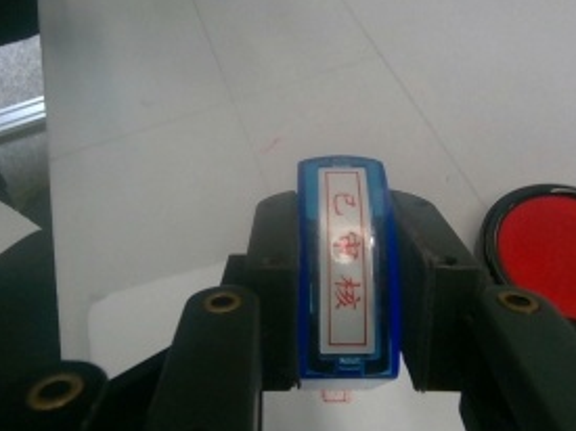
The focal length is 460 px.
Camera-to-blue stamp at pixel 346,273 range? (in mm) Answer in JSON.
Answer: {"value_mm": 80}
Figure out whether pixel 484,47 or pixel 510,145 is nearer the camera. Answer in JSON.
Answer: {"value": "pixel 510,145"}
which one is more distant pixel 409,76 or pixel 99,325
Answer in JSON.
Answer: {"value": "pixel 409,76"}
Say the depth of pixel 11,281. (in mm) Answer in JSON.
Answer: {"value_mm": 237}
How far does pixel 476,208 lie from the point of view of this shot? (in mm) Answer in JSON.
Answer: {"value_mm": 211}
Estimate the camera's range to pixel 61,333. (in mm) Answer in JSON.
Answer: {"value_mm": 203}
